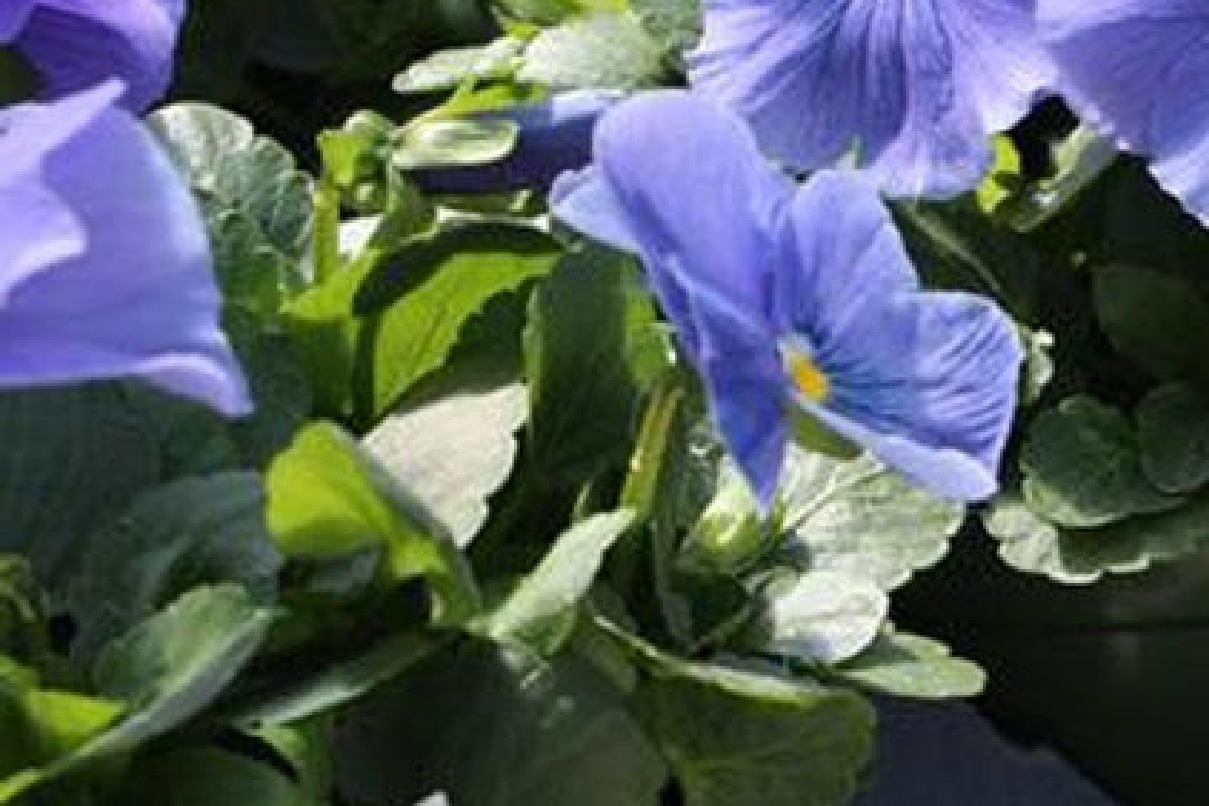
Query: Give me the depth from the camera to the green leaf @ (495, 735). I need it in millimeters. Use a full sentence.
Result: The green leaf @ (495, 735) has a depth from the camera of 753 mm.
